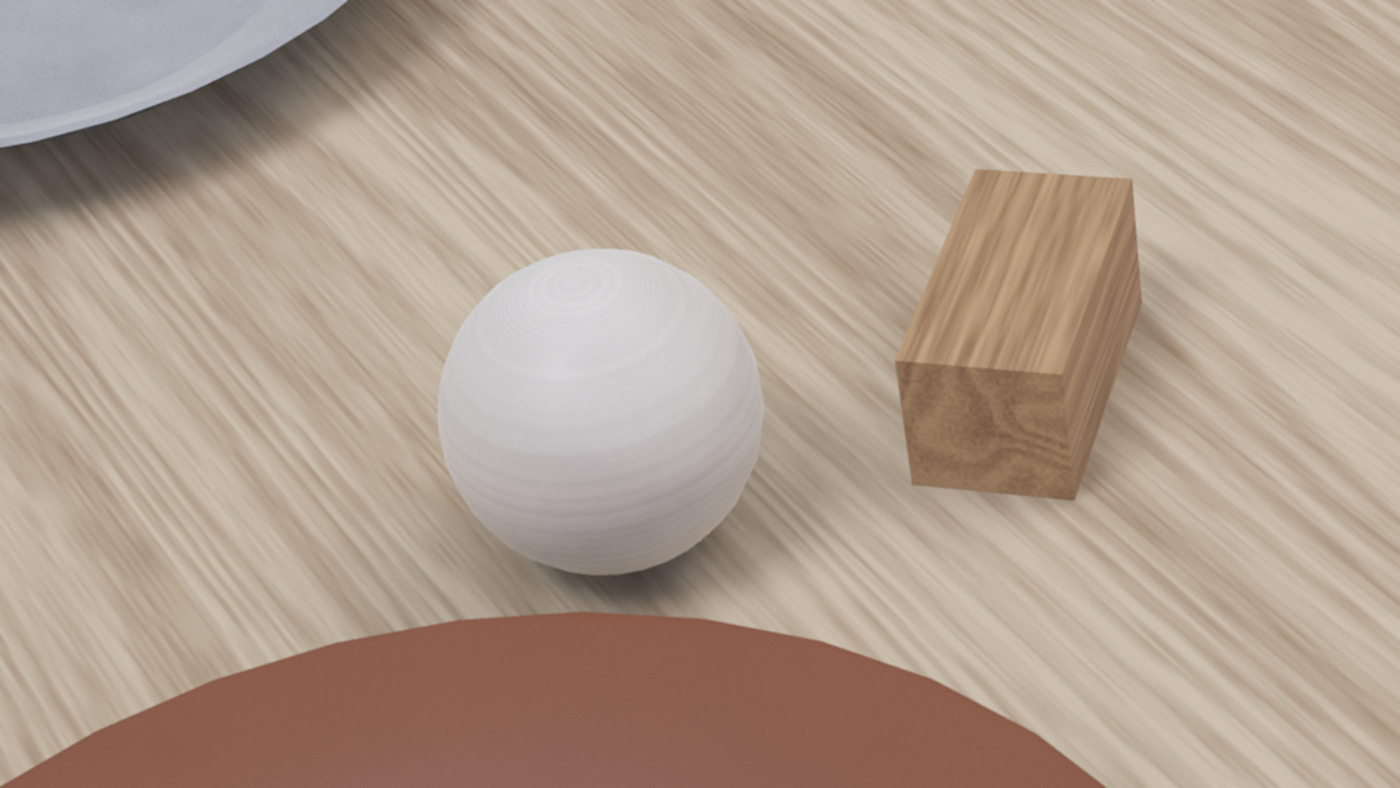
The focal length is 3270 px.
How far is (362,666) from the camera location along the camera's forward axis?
535mm

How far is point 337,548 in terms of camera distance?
585 mm

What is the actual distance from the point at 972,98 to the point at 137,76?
18.4cm

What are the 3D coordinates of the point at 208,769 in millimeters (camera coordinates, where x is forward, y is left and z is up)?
(524, 79, -60)

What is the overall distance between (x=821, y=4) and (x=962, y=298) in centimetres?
15.2

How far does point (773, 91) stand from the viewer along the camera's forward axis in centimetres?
68.0

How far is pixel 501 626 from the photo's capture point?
53.6 centimetres

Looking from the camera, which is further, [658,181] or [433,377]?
[658,181]

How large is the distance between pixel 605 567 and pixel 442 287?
0.111 metres

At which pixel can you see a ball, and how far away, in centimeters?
[600, 411], 53.2 centimeters

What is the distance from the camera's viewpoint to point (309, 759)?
1.721 ft

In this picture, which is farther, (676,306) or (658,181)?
(658,181)

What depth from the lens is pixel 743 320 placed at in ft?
2.034

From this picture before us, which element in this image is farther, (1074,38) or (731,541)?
(1074,38)

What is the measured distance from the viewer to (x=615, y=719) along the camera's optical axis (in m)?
0.521

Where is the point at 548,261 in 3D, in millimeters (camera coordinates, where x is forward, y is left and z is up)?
(552, 26, 22)

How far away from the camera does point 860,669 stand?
1.692ft

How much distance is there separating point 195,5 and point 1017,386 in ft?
0.854
